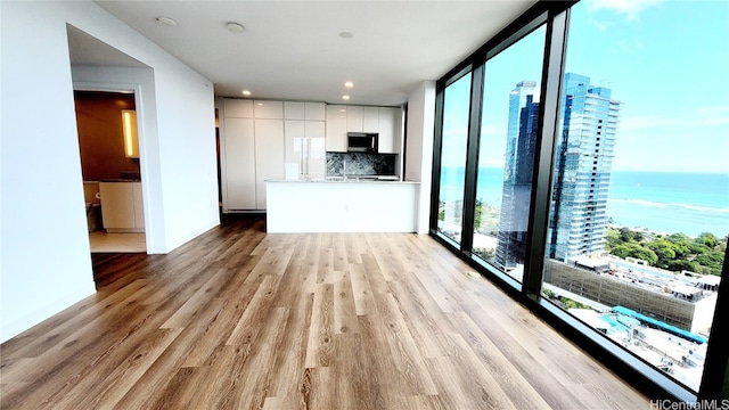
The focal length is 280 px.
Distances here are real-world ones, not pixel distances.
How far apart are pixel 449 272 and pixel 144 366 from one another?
263 cm

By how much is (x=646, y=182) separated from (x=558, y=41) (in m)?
1.24

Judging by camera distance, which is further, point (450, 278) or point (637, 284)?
point (450, 278)

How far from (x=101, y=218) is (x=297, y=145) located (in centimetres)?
359

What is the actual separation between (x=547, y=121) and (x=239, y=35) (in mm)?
3081

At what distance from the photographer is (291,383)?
144 cm

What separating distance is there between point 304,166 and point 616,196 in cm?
546

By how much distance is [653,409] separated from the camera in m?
1.30

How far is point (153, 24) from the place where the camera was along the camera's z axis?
278 cm

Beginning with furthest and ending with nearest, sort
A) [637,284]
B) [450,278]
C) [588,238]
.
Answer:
1. [450,278]
2. [588,238]
3. [637,284]

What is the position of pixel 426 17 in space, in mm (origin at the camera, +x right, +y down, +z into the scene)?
(561, -1694, 2541)

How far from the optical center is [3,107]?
1.74 meters

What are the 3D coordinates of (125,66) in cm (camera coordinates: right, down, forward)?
(-269, -156, 317)

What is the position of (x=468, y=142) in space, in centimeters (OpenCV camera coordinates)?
(128, -76, 346)

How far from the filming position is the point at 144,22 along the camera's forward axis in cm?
274

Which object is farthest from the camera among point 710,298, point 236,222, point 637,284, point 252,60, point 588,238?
point 236,222

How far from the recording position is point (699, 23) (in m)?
1.35

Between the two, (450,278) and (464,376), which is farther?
(450,278)

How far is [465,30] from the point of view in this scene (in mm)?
2779

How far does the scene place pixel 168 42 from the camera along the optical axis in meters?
3.21

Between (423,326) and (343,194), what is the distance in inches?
122

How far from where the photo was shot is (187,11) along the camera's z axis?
2525mm

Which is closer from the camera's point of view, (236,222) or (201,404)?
(201,404)
